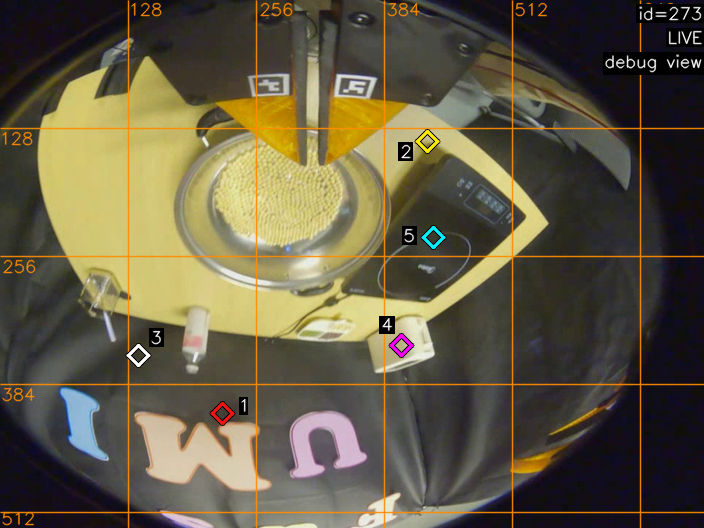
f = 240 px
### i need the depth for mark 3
442 millimetres

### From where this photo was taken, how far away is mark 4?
709 millimetres

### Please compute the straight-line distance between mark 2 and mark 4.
649 millimetres

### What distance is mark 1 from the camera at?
484 millimetres

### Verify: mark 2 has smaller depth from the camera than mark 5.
Yes

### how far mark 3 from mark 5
860 millimetres

